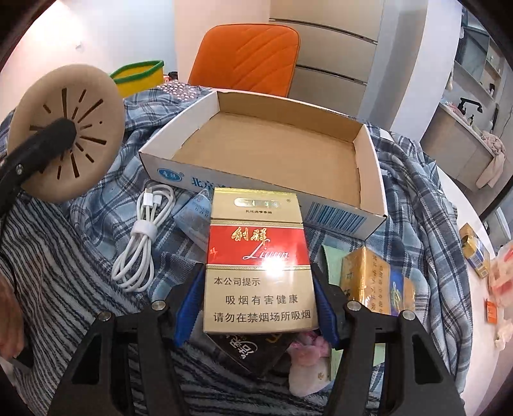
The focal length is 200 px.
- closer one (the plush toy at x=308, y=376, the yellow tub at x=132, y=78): The plush toy.
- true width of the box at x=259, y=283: 5.4 cm.
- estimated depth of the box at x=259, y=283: 9.2 cm.
